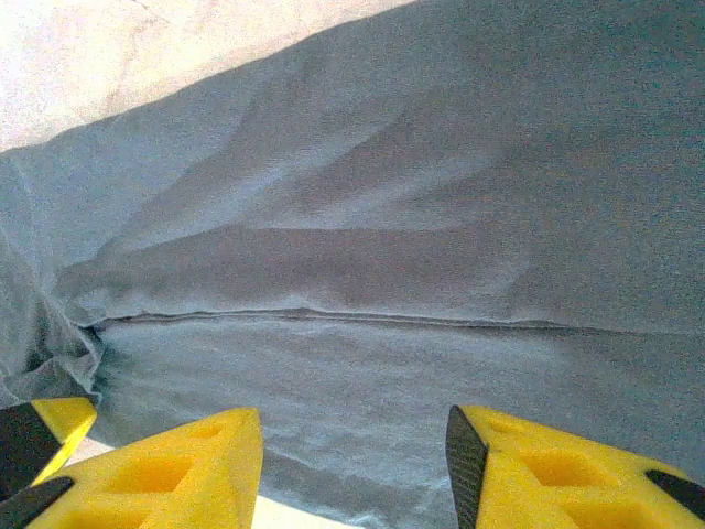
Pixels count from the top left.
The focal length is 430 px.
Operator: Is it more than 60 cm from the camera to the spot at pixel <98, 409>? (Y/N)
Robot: N
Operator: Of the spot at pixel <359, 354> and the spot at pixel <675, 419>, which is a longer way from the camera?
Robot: spot at pixel <359, 354>
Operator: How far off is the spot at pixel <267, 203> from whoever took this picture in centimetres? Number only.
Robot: 19.6
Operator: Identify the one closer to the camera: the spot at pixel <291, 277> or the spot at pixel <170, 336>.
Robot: spot at pixel <291, 277>
